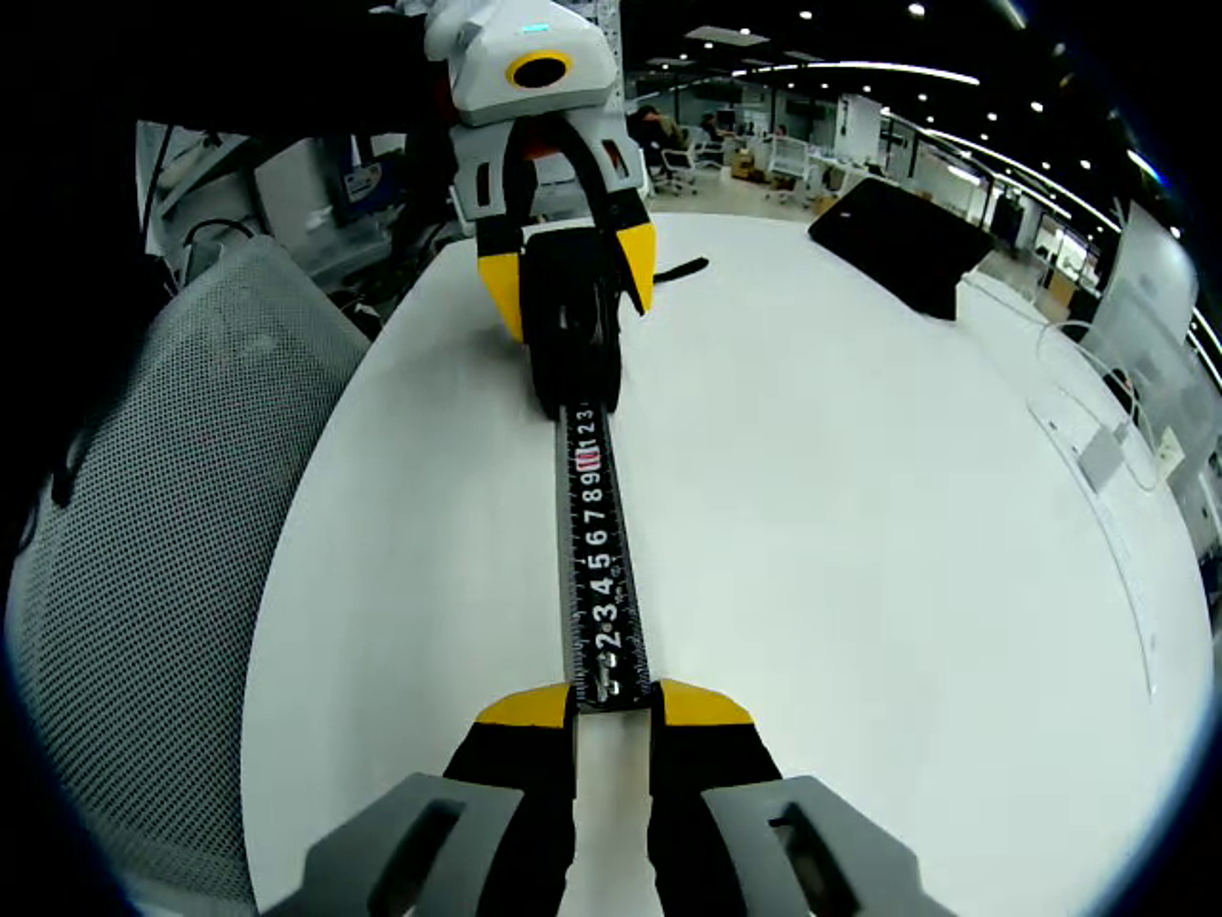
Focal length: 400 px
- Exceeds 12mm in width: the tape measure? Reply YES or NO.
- YES
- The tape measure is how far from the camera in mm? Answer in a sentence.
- The distance between the lens and the tape measure is 121mm.
